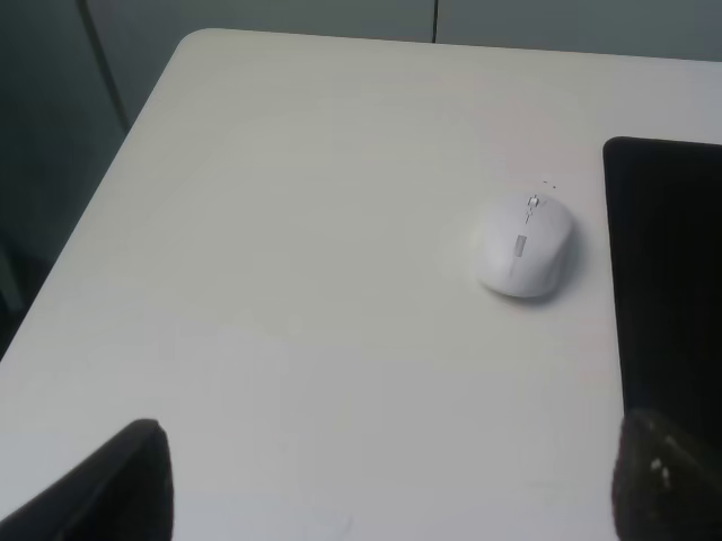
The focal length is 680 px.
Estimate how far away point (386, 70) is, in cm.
64.1
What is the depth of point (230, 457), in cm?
39.7
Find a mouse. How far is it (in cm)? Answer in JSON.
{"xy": [525, 247], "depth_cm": 46.5}
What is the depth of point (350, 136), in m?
0.579
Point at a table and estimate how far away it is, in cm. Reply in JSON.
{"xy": [283, 283], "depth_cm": 47.8}
